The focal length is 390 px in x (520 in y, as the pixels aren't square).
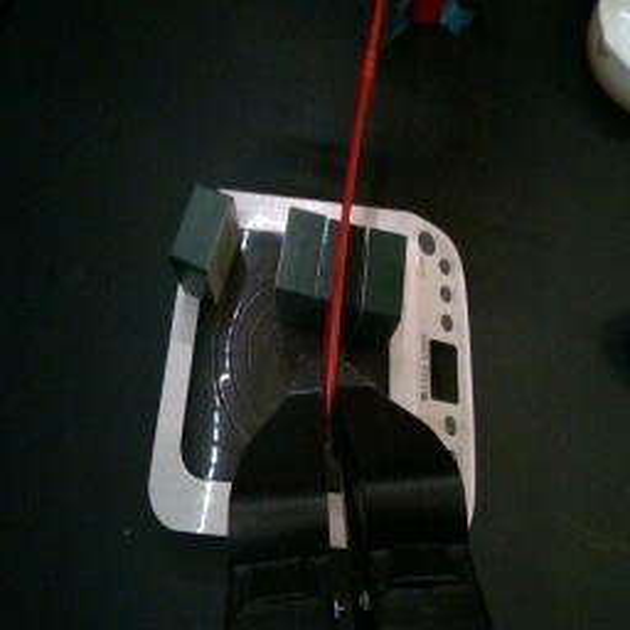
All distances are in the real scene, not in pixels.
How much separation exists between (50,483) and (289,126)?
23.0 cm

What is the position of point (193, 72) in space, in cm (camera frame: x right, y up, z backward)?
(-9.4, 14.1, -29.4)

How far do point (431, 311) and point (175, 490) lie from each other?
170mm

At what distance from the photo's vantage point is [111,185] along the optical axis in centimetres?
26.4

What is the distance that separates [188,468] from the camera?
20.9 centimetres

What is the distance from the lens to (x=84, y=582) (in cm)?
20.2

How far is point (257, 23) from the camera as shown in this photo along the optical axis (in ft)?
1.02

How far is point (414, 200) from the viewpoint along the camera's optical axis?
0.924ft

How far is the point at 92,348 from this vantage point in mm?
234

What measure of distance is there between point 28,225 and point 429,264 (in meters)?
0.27

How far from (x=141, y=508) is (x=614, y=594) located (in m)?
0.27

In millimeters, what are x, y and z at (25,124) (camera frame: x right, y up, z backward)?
(-207, 104, -272)

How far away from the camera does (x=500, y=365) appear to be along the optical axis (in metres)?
0.25

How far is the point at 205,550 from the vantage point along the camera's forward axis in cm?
20.8

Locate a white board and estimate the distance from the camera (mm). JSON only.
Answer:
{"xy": [220, 426], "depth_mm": 216}
